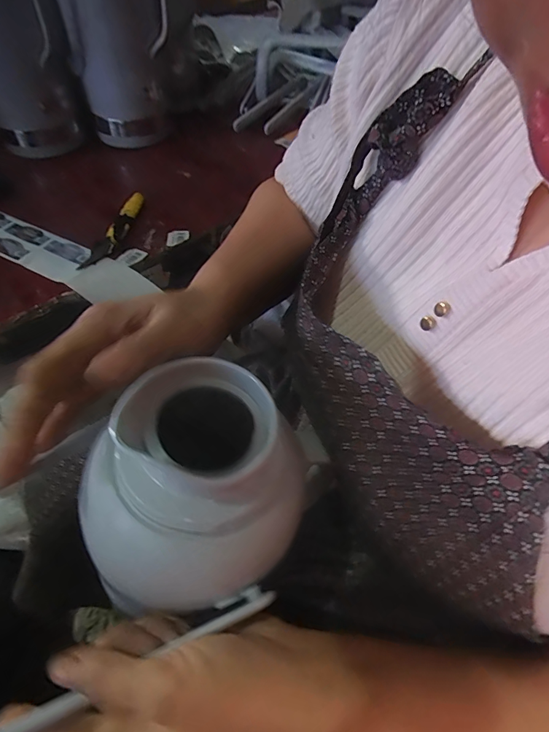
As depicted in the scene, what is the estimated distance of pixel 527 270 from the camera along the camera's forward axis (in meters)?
0.177

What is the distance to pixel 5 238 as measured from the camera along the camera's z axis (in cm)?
53.2

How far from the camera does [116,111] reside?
29.86 inches

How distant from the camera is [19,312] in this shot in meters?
0.449

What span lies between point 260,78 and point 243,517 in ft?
2.578

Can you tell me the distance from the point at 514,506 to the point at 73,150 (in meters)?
0.812

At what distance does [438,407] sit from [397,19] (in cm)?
20.8

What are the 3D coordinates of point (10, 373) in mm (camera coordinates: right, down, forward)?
(-313, 8, 477)

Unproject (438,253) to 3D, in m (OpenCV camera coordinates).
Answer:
(0.090, -0.061, 0.220)

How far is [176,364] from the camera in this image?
0.642ft

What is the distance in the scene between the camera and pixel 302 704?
0.187 meters

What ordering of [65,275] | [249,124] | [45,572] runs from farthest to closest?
[249,124]
[65,275]
[45,572]

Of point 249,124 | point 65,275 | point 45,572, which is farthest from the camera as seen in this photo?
point 249,124

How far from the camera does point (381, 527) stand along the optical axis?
0.244 metres

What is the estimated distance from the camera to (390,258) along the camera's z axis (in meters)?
0.239

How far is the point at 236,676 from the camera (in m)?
0.186

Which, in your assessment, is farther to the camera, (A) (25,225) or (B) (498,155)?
(A) (25,225)

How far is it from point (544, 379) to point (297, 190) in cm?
27.0

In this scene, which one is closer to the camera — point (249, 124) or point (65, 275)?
point (65, 275)

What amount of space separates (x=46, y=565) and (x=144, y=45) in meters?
0.741

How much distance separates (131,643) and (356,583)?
189 mm

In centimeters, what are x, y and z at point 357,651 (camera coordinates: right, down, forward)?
(4.6, 15.7, 22.0)

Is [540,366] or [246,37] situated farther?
[246,37]
